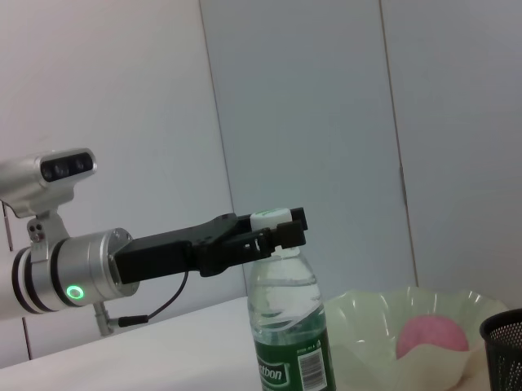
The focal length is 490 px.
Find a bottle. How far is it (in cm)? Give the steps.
Position in the image: (285, 303)
Endpoints: (251, 326), (325, 316)
Span in the image = sqrt((325 - 251)**2 + (326 - 316)**2) = 75 px
Real span ~ 6.0 cm
Distance from the camera = focal length * real span / span in the image = 490 * 6.0 / 75 = 39.2 cm
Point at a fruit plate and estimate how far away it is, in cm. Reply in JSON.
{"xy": [367, 321], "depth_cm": 59.5}
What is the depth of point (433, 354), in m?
0.416
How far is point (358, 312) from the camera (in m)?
0.599
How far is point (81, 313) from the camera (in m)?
0.790
